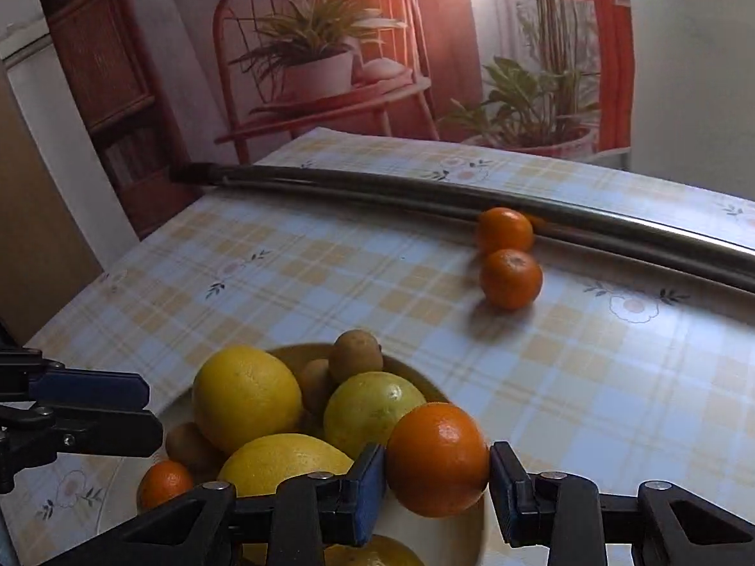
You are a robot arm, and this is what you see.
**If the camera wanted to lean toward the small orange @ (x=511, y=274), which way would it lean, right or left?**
right

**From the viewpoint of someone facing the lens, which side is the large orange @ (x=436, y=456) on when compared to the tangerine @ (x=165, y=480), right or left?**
left

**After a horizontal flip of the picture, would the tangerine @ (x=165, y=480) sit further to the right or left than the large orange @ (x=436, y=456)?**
right

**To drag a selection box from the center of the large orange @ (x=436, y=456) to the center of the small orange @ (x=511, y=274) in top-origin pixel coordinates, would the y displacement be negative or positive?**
negative

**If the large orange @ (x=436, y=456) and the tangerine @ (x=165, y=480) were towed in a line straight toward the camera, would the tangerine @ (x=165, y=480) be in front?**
no

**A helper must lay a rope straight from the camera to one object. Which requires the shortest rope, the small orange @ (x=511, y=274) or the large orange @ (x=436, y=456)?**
the large orange

